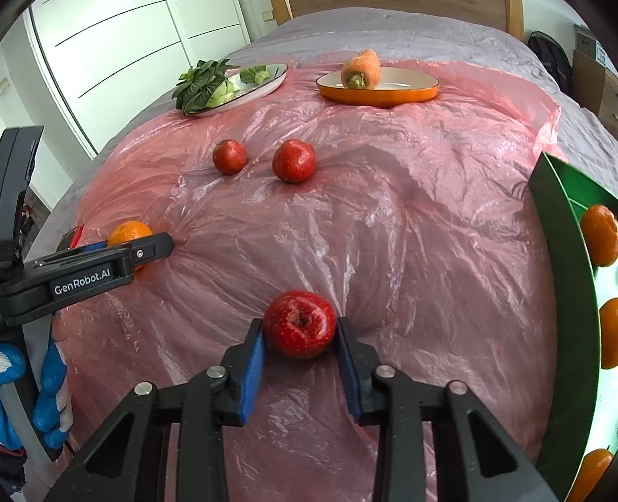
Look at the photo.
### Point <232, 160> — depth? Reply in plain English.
Looks like 19.3 cm.

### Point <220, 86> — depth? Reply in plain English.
Looks like 30.2 cm.

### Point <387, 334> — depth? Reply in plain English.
Looks like 10.0 cm.

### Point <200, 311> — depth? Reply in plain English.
Looks like 12.5 cm.

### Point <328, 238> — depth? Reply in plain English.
Looks like 13.5 cm.

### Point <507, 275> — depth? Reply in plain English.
Looks like 10.0 cm.

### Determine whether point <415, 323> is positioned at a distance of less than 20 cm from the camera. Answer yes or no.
Yes.

